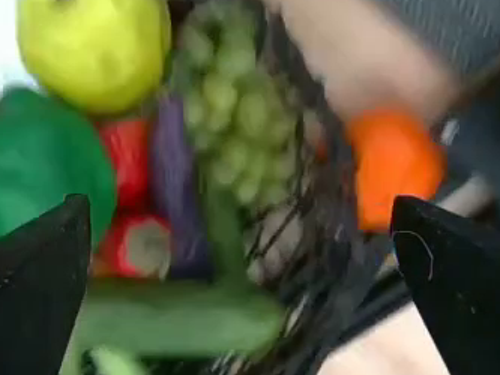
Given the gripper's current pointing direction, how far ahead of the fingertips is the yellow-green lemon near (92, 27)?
109mm
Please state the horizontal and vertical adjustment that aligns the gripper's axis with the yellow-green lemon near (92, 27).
left: 58mm and up: 25mm
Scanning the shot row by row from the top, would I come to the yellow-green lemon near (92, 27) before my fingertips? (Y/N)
Y
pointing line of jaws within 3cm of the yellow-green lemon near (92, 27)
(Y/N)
N
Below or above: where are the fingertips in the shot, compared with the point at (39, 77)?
below
